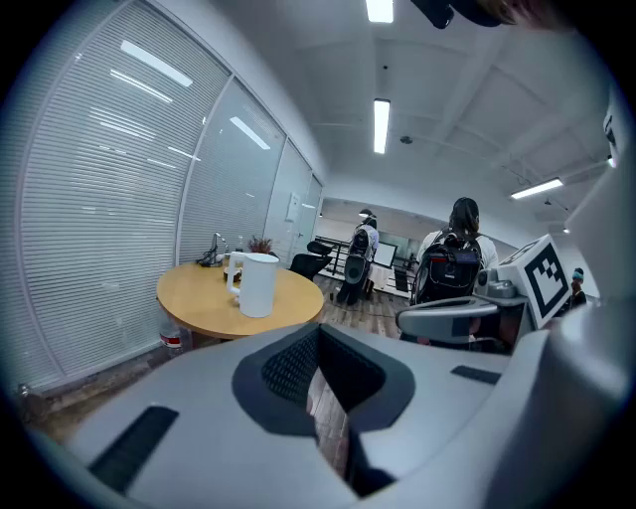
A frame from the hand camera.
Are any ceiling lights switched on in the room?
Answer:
Yes, several are lit.
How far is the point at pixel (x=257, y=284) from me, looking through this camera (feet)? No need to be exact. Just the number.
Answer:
2
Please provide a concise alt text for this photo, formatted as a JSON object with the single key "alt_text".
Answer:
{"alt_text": "Wide-angle view over a grey gripper in an office-like room, with a round wooden table on the left and people wearing backpack-like equipment in the background."}
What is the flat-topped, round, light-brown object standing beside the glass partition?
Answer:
It is a round table with a wood-coloured top.
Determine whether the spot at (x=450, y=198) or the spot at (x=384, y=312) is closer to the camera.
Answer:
spot at (x=384, y=312)
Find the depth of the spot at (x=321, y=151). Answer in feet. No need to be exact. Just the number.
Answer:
9
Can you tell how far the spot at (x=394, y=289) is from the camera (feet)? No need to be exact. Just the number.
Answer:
13
